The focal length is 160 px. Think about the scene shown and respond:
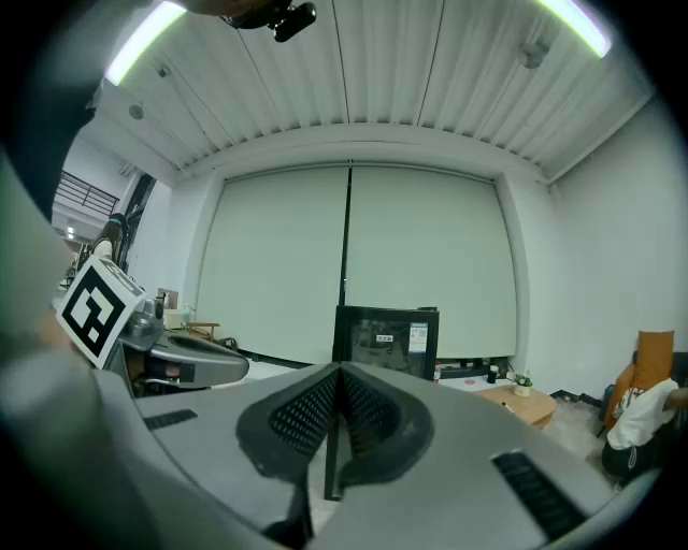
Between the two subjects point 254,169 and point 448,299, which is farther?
point 254,169

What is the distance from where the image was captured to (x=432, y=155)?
4.360 feet

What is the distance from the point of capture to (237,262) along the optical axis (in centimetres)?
149.0

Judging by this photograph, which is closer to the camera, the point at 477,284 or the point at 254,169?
the point at 477,284

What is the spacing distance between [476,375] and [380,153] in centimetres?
252.4

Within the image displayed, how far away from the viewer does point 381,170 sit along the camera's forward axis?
1.512m

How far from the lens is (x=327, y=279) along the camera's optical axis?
1.416 m

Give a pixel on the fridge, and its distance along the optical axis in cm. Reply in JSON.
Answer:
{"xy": [387, 343], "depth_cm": 53.4}

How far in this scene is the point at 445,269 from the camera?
1.317 metres

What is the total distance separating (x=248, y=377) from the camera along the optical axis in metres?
1.163

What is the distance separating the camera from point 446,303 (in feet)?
4.195

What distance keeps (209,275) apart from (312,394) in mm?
2065

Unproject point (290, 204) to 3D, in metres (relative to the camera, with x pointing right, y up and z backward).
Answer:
(-0.542, 0.770, -1.519)

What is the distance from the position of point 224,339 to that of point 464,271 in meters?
2.424

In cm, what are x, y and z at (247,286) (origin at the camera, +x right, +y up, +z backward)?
(-94.4, -5.9, -145.6)

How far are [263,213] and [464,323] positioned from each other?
7.301 ft

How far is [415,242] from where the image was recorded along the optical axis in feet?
4.550
